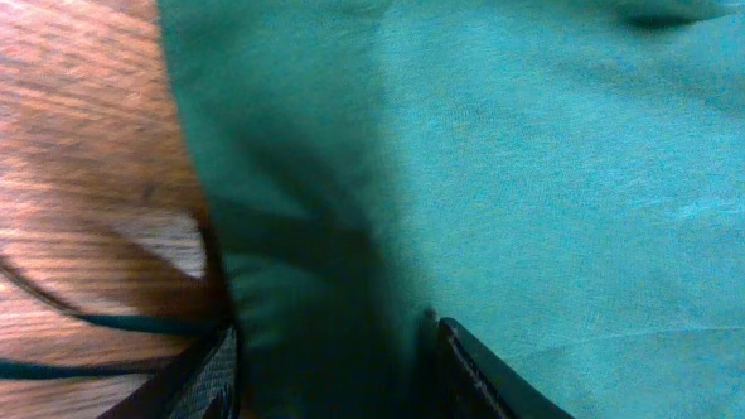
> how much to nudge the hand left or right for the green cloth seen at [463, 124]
Right by 32mm
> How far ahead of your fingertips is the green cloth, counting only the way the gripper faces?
Roughly 32mm
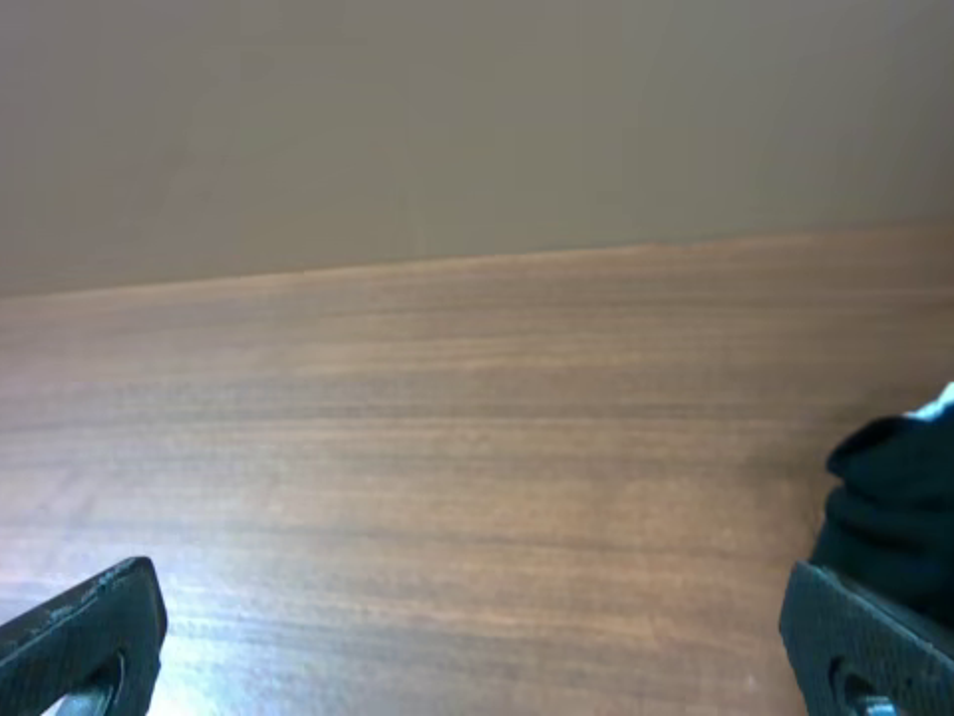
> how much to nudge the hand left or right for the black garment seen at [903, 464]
Right by 176mm
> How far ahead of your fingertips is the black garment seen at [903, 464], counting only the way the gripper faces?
Roughly 159mm
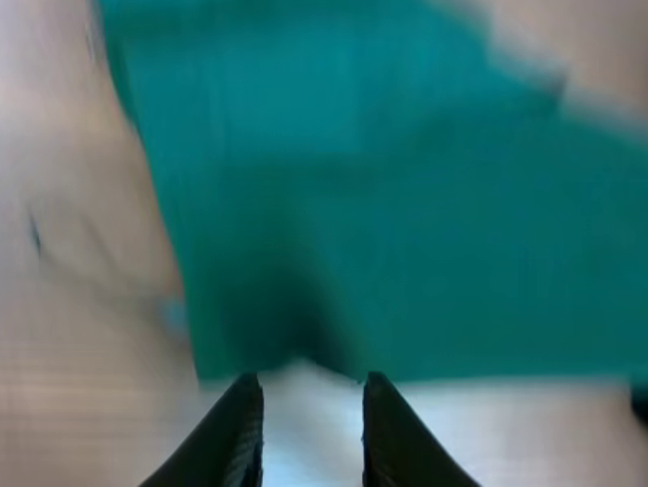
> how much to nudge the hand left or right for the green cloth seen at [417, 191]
Right by 72mm
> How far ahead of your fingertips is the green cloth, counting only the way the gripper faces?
Roughly 240mm
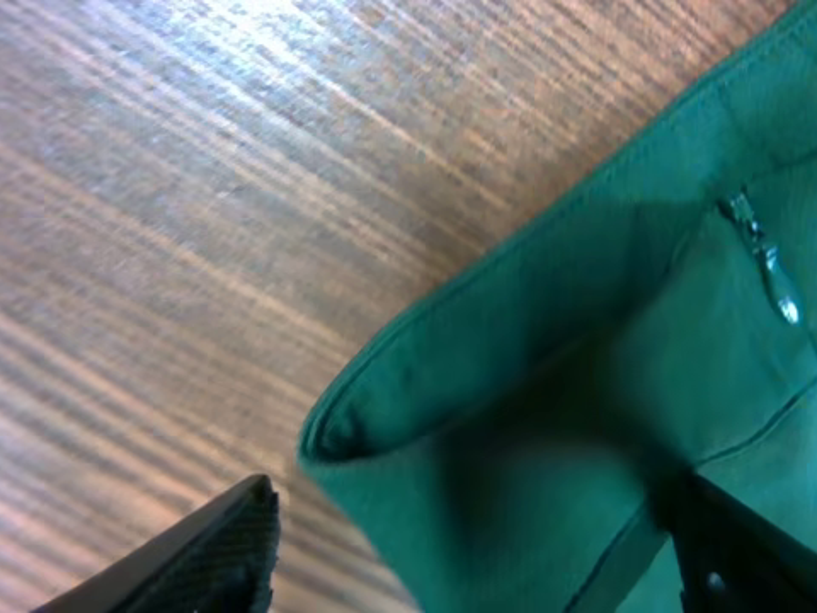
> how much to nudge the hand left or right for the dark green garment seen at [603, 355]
Right by 22mm
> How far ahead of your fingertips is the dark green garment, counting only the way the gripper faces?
Roughly 12mm
